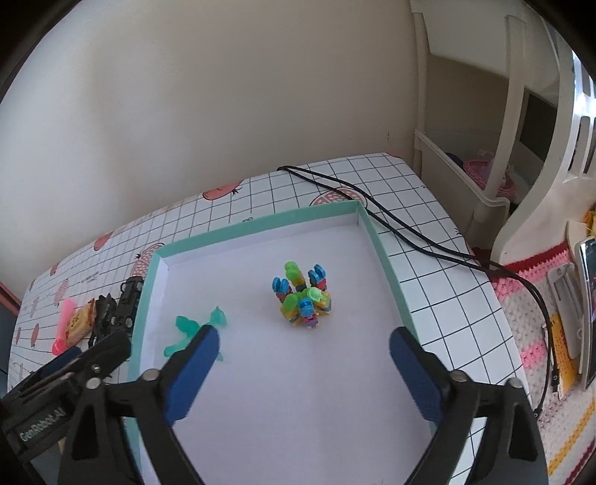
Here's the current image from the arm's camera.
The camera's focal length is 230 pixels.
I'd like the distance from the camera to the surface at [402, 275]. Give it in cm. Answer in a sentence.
The estimated depth of the surface at [402, 275] from the camera is 19.1cm.

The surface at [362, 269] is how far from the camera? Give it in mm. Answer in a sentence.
The distance between the lens and the surface at [362, 269] is 197mm.

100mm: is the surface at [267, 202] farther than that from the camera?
yes

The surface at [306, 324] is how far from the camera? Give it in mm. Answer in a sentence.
Looking through the camera, the surface at [306, 324] is about 174mm away.

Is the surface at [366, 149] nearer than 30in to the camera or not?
yes

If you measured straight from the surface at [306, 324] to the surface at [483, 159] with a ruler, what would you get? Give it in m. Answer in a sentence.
In the real scene, the surface at [306, 324] and the surface at [483, 159] are separated by 0.423m, point to point.

